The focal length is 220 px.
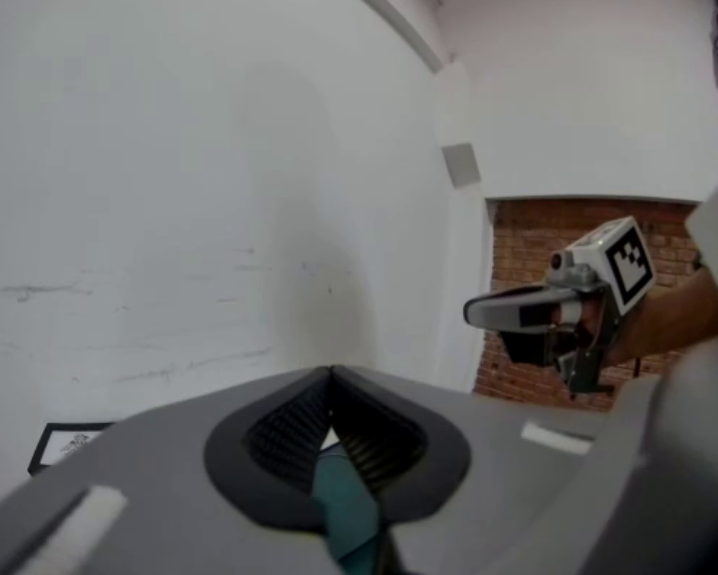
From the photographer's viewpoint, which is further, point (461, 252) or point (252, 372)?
point (461, 252)

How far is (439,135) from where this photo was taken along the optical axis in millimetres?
892

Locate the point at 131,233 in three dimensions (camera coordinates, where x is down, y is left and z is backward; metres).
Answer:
(-0.070, 0.324, -0.205)

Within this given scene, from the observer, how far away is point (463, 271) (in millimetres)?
1061

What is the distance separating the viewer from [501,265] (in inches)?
43.94

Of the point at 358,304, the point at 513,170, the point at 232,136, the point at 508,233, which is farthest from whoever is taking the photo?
the point at 508,233

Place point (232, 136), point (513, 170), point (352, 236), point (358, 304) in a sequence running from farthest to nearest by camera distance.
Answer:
point (513, 170) → point (358, 304) → point (352, 236) → point (232, 136)

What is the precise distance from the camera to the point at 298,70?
344mm

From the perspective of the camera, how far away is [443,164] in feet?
3.121

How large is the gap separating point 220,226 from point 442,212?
93.7cm

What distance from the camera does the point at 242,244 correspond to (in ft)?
1.127

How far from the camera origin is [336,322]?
551mm

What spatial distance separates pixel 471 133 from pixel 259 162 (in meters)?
0.967

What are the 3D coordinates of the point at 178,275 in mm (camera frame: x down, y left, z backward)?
(-12, 279, -270)

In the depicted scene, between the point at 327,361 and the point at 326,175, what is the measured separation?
455 millimetres

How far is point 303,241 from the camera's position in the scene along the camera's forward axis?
44.0 centimetres

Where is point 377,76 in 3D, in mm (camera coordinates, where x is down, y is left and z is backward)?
(-688, -90, -537)

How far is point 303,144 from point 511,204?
45.45 inches

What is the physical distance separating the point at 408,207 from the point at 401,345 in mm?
503

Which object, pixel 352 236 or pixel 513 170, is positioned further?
pixel 513 170

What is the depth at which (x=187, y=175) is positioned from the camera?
25.0cm

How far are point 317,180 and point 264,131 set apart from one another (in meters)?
0.156

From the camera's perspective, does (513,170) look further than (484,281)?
No
